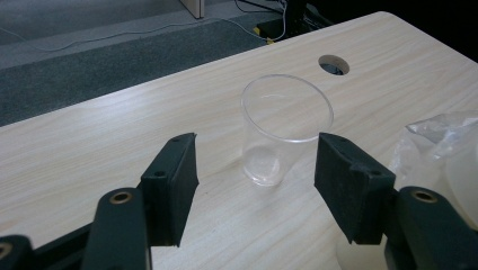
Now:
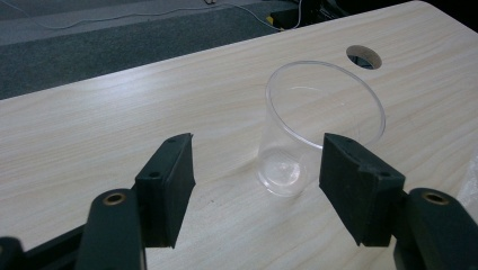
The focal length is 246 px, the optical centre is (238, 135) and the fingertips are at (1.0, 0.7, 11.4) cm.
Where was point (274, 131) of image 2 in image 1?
[253, 134]
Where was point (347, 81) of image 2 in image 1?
[309, 90]
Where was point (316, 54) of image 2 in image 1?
[291, 65]
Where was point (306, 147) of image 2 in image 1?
[284, 145]
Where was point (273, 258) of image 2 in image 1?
[258, 235]
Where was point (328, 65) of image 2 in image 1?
[292, 77]
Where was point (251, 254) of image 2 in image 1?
[240, 233]
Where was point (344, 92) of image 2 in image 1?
[307, 99]
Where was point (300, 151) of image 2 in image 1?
[279, 148]
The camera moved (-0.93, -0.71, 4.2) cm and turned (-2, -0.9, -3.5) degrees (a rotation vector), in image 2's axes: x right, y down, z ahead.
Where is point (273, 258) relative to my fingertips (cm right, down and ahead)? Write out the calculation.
Match in image 1: (258, 235)
Lens distortion: small
Without the rotation = (258, 235) rotated by (2, 0.9, 3.5) degrees = (256, 226)
Disparity in y = 226 - 258 = -32 px
Pixels from centre = 226 - 135 = 91 px
Depth = (focal length × move down - pixels from centre × move ahead) / disparity = (246 × (-0.71) - 91 × 4.2) / (-32) = (-174.66 - 382.2) / (-32) = -556.86 / (-32) = 17.4 cm
Right of the camera = (x - centre x) × depth / focal length = (273 - 238) × 17.4 / 246 = 2.5 cm
Down from the camera = (y - centre y) × depth / focal length = (258 - 135) × 17.4 / 246 = 8.7 cm
Offset = (right, down, depth) - fingertips = (2.5, 8.7, 17.4) - (1.0, 0.7, 11.4) = (1.5, 8.0, 6.0) cm
If I closed now, would that point be between the fingertips? no
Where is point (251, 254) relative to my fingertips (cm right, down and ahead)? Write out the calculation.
Match in image 1: (240, 233)
Lens distortion: small
Without the rotation = (240, 233) rotated by (2, 0.9, 3.5) degrees = (238, 223)
Disparity in y = 223 - 254 = -31 px
Pixels from centre = 223 - 135 = 88 px
Depth = (focal length × move down - pixels from centre × move ahead) / disparity = (246 × (-0.71) - 88 × 4.2) / (-31) = (-174.66 - 369.6) / (-31) = -544.26 / (-31) = 17.6 cm
Right of the camera = (x - centre x) × depth / focal length = (251 - 238) × 17.6 / 246 = 0.9 cm
Down from the camera = (y - centre y) × depth / focal length = (254 - 135) × 17.6 / 246 = 8.5 cm
Offset = (right, down, depth) - fingertips = (0.9, 8.5, 17.6) - (1.0, 0.7, 11.4) = (-0.1, 7.8, 6.2) cm
If I closed now, would that point be between the fingertips? no
